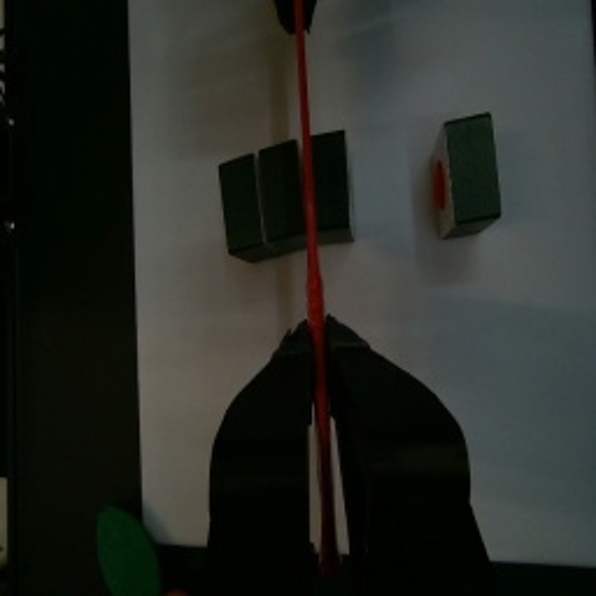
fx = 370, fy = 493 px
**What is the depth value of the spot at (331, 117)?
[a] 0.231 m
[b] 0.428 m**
a

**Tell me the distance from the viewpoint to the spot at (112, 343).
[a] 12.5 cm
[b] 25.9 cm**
b

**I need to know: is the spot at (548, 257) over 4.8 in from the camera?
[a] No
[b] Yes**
b

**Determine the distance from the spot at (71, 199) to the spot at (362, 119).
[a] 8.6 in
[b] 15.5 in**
a

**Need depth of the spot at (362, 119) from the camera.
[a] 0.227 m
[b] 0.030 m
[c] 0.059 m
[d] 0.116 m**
a

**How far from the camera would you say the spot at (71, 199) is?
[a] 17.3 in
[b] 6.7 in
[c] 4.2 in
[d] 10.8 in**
d

